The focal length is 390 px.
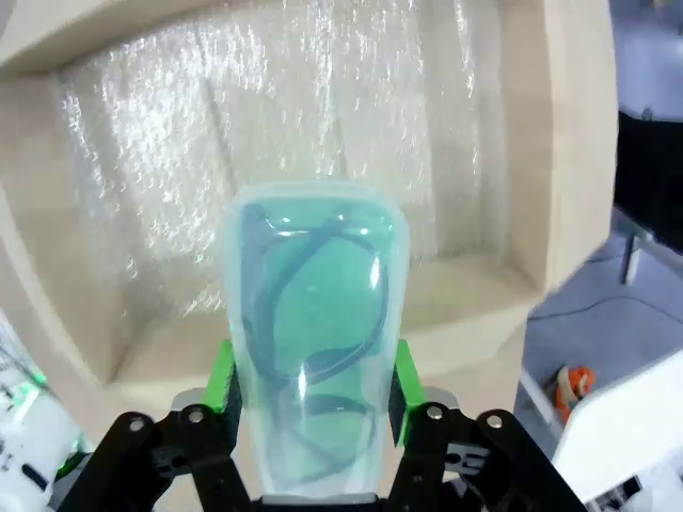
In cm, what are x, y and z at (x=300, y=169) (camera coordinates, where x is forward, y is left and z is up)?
(30.0, 3.3, 7.6)

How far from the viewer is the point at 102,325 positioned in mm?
272

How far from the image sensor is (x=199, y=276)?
32.9cm

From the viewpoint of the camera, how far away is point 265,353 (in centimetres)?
12.4

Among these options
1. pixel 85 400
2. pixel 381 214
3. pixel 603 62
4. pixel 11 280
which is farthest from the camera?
pixel 85 400

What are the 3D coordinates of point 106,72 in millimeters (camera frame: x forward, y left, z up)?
(238, 186, 152)

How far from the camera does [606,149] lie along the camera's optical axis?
27.0 cm

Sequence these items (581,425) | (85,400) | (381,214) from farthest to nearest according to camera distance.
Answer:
1. (581,425)
2. (85,400)
3. (381,214)

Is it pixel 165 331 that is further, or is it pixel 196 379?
pixel 165 331

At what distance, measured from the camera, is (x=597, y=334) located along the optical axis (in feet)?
5.39

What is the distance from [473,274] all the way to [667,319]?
2.39m

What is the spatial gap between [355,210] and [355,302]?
0.093 feet

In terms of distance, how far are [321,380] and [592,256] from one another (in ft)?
5.54

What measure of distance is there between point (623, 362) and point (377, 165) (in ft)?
7.79

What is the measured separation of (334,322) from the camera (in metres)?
0.12

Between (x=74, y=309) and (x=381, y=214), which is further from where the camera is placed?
(x=74, y=309)

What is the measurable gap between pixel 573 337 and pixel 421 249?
169.4 cm

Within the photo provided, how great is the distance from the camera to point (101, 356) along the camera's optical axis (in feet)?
0.86

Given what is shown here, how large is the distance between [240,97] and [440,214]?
7.67 inches

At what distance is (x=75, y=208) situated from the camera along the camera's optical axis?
25.6cm

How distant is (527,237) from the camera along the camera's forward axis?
280 mm

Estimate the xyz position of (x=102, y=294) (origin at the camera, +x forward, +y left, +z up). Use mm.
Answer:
(279, 200, -25)

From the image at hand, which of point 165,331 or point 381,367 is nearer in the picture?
point 381,367
